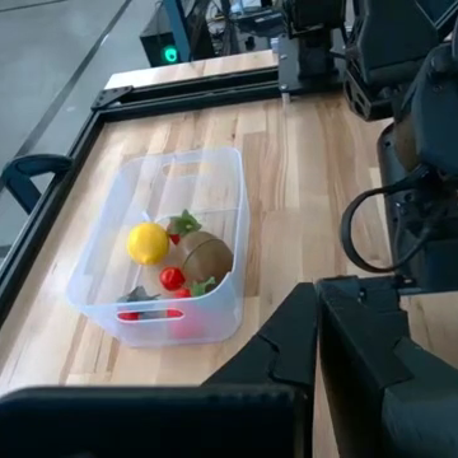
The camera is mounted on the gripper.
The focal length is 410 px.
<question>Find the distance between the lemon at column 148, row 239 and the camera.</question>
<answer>42.0 cm</answer>
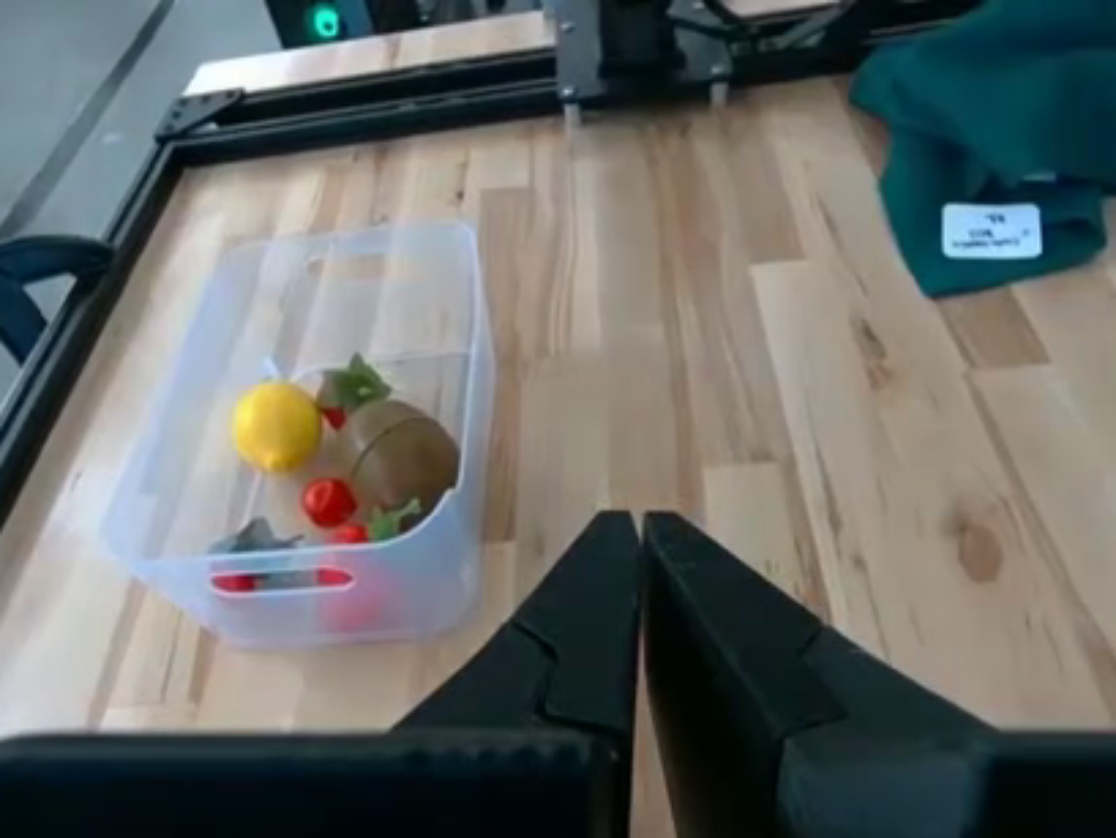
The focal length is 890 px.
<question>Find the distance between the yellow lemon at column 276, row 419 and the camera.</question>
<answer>41.8 cm</answer>
